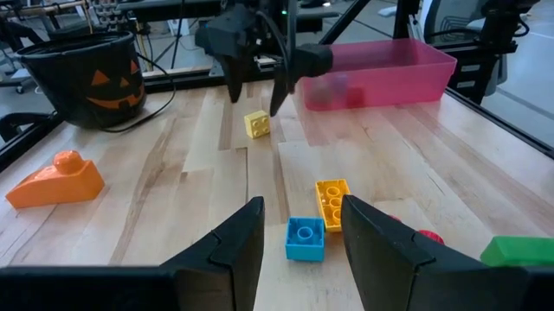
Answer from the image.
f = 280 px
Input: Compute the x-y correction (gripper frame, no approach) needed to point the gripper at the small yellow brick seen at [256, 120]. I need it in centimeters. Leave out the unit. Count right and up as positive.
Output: -4.5, -3.4
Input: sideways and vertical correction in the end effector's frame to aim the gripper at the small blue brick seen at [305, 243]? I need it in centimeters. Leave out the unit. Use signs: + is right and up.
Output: 1.1, -9.0
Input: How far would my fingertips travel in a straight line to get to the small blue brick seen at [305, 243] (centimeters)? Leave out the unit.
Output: 13.3
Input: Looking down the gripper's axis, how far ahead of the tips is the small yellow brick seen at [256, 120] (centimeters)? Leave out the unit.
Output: 31.3
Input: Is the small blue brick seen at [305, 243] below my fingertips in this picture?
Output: yes
